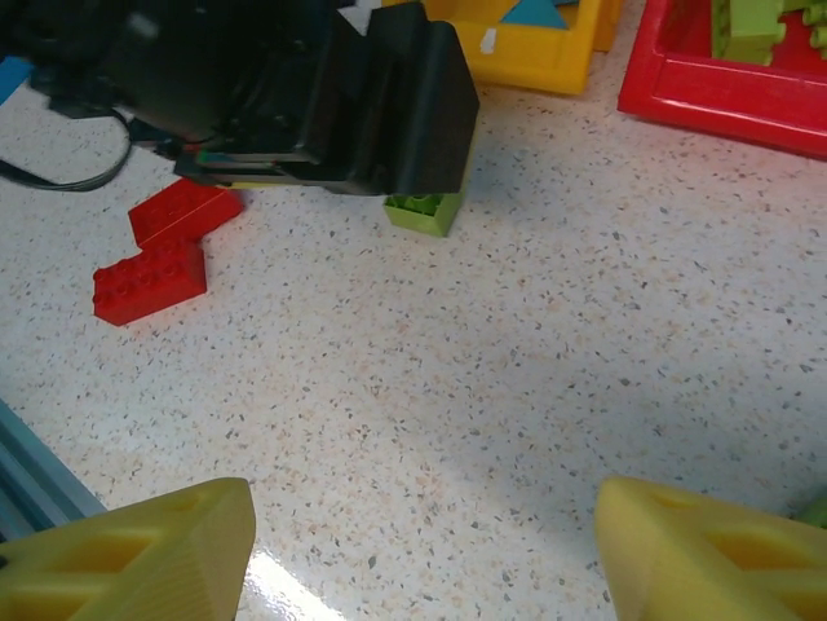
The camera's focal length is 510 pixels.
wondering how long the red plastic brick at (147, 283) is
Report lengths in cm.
6.7 centimetres end to end.
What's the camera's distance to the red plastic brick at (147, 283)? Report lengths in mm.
Roughly 289 millimetres from the viewpoint.
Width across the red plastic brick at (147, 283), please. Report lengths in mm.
Maybe 34 millimetres.
